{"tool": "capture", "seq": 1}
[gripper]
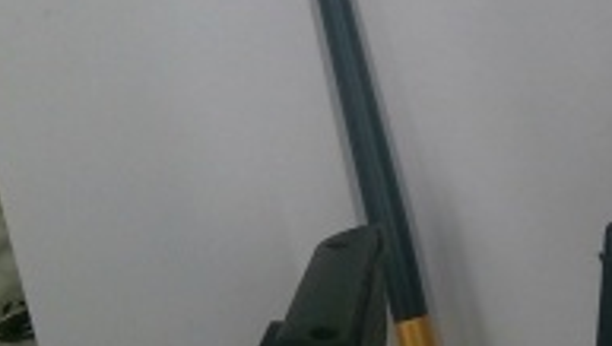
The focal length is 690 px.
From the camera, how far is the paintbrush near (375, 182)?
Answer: Depth: 0.146 m.
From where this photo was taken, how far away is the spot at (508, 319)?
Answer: The spot at (508, 319) sits about 0.141 m away.
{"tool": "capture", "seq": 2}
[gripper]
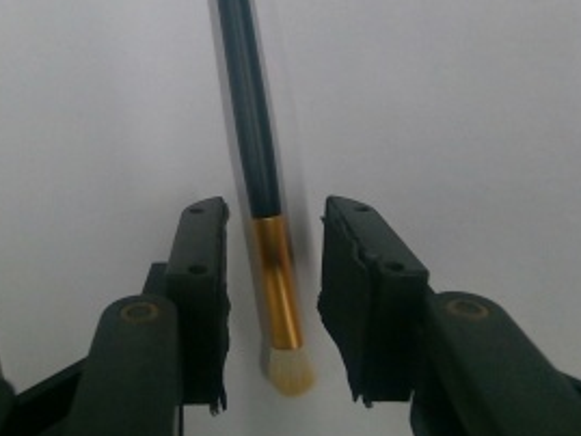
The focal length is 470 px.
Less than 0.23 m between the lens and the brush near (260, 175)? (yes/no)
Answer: Yes.
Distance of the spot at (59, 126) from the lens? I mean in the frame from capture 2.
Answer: About 0.112 m from the camera.
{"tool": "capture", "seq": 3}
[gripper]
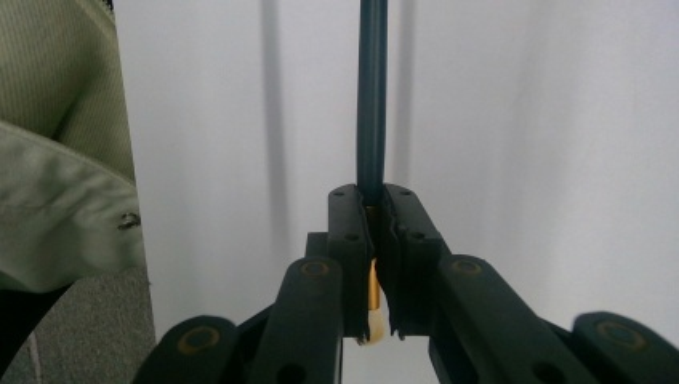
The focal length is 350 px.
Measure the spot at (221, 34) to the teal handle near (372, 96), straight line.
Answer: I'd say 0.108 m.
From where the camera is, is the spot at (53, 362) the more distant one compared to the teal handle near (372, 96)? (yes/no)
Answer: Yes.
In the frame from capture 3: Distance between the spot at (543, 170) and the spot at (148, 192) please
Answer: Roughly 0.202 m.
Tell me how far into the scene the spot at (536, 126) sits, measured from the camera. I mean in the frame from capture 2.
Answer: About 0.122 m from the camera.
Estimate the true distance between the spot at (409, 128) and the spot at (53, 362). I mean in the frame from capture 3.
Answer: Estimated: 1.127 m.
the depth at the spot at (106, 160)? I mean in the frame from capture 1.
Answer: It's 0.160 m away.
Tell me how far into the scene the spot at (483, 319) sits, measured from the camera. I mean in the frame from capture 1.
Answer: It's roughly 0.142 m from the lens.
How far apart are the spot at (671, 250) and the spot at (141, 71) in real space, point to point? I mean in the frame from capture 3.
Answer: It's about 0.291 m.
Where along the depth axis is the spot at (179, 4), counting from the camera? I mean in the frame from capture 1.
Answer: The camera is 0.160 m from the spot at (179, 4).
